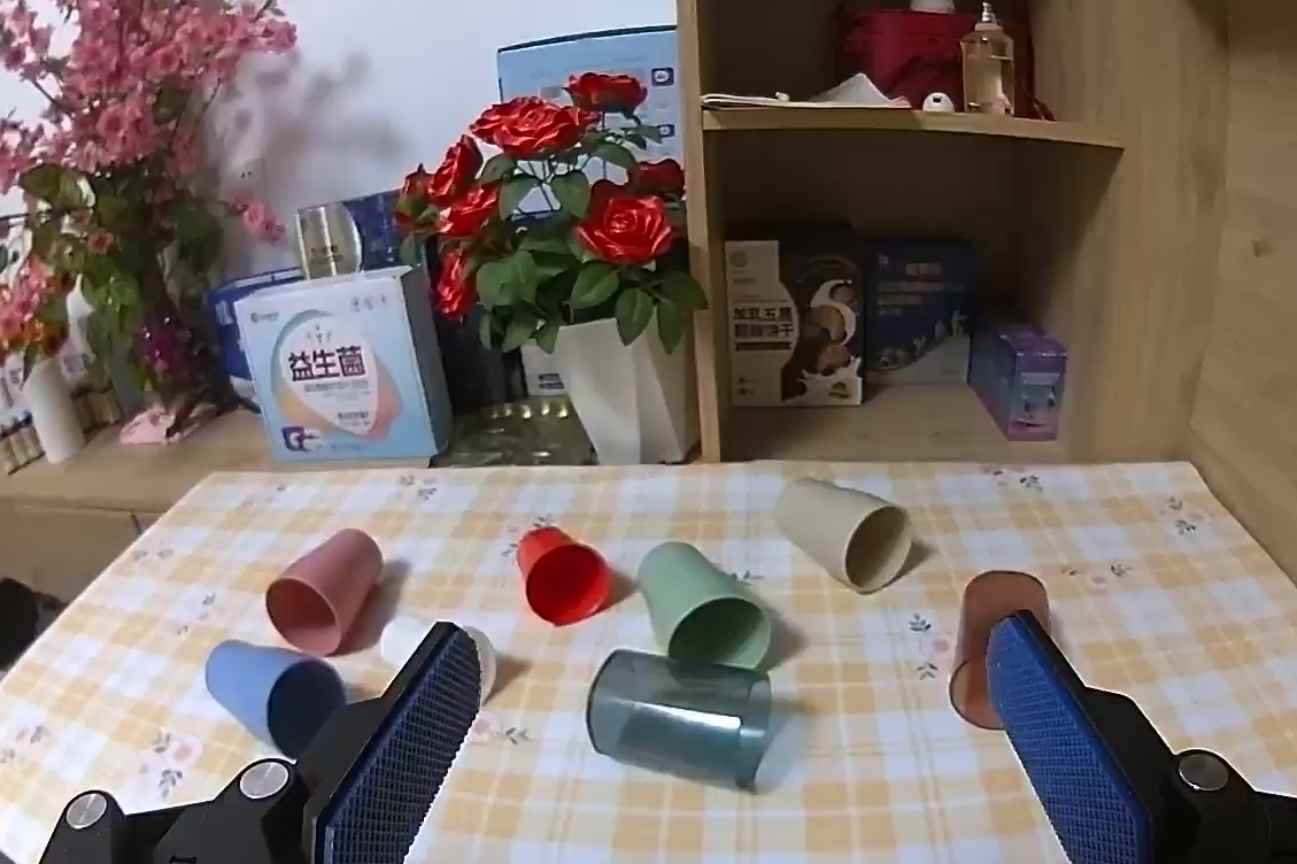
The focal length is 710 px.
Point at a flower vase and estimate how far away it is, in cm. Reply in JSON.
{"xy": [633, 395], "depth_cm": 70.5}
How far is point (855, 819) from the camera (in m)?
0.343
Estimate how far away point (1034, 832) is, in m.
0.319
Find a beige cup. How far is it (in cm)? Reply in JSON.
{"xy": [838, 541], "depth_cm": 50.4}
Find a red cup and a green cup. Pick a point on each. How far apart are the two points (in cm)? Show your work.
Red cup: at (563, 577), depth ≈ 51.5 cm
Green cup: at (728, 629), depth ≈ 47.3 cm
Offset in the image plane ≈ 12.6 cm
Depth offset = 51.5 - 47.3 = 4.2 cm
Straight-line distance = sqrt(offset in the image plane^2 + depth offset^2) = sqrt(12.6^2 + 4.2^2) = 13.3 cm
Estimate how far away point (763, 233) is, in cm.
85.1
